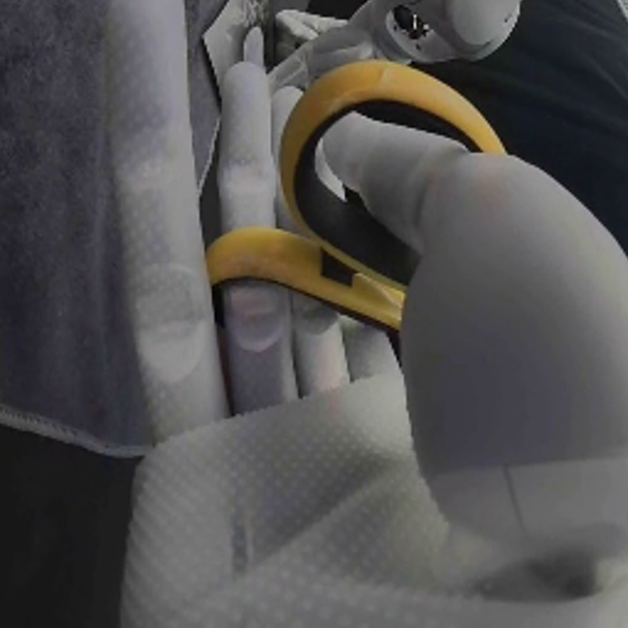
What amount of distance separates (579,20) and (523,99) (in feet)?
2.160

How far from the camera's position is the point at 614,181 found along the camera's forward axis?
752 mm

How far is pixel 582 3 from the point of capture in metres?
0.883

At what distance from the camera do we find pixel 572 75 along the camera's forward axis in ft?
2.710

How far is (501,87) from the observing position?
0.836 meters

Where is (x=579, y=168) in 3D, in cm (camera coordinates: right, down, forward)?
(84.3, -34.4, 77.5)

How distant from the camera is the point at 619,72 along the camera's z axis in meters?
0.810

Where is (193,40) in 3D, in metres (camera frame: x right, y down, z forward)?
(-0.087, -0.133, 0.181)

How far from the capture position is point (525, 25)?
0.869 metres

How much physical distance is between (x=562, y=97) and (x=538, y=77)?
0.111 m

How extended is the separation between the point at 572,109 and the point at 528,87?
0.191 meters

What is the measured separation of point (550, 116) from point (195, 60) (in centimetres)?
112.1

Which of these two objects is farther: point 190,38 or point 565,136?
point 565,136

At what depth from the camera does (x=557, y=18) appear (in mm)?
874

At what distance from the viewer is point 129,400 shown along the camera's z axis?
0.179 m

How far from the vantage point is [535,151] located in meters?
0.797

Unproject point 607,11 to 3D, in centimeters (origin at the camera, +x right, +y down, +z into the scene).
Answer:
(140.3, -116.1, 86.9)

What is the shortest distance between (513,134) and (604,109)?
19.43 inches

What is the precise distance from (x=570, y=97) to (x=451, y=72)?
48.1cm
